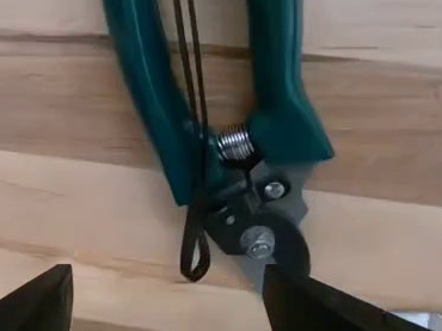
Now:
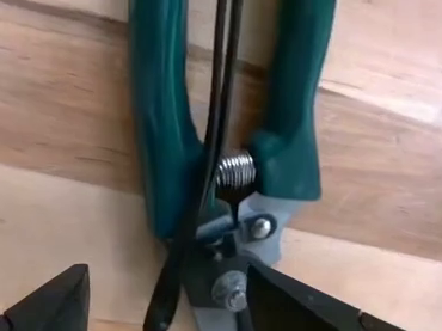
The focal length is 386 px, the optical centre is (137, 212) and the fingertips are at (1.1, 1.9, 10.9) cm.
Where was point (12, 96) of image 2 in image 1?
[51, 108]
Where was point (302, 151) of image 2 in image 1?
[298, 122]
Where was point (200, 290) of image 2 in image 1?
[229, 242]
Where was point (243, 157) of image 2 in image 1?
[239, 133]
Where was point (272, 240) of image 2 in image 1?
[292, 198]
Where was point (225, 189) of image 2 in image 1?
[229, 161]
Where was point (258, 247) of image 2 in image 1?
[279, 204]
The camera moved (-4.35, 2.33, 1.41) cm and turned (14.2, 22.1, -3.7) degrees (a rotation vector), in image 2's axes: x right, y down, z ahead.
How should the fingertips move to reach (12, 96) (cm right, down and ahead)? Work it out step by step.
In image 1: (51, 108)
Lens distortion: small
With the camera's turn undone = (51, 108) rotated by (-14.2, -22.1, 3.7) degrees = (-117, 187)
Parallax in x = -117 − 12 = -129 px
Pixels from centre = -117 − 137 = -254 px
Depth = (focal length × move right − pixels from centre × move ahead) / parallax = (386 × (-4.35) − (-254) × 1.41) / (-129) = (-1679.1 − (-358.14)) / (-129) = -1320.96 / (-129) = 10.2 cm
Right of the camera = (x − centre x) × depth / focal length = (12 − 137) × 10.2 / 386 = -3.3 cm
Down from the camera = (y − centre y) × depth / focal length = (96 − 212) × 10.2 / 386 = -3.1 cm
Offset = (right, down, depth) − fingertips = (-3.3, -3.1, 10.2) − (1.1, 1.9, 10.9) = (-4.4, -5.0, -0.7) cm
Between the fingers? no
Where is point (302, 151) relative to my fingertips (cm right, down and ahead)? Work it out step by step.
In image 1: (298, 122)
Lens distortion: small
With the camera's turn undone = (298, 122) rotated by (-14.2, -22.1, 3.7) degrees = (140, 228)
Parallax in x = 140 − 302 = -162 px
Pixels from centre = 140 − 137 = 3 px
Depth = (focal length × move right − pixels from centre × move ahead) / parallax = (386 × (-4.35) − 3 × 1.41) / (-162) = (-1679.1 − 4.23) / (-162) = -1683.33 / (-162) = 10.4 cm
Right of the camera = (x − centre x) × depth / focal length = (302 − 137) × 10.4 / 386 = 4.4 cm
Down from the camera = (y − centre y) × depth / focal length = (151 − 212) × 10.4 / 386 = -1.6 cm
Offset = (right, down, depth) − fingertips = (4.4, -1.6, 10.4) − (1.1, 1.9, 10.9) = (3.3, -3.5, -0.5) cm
Between the fingers? no
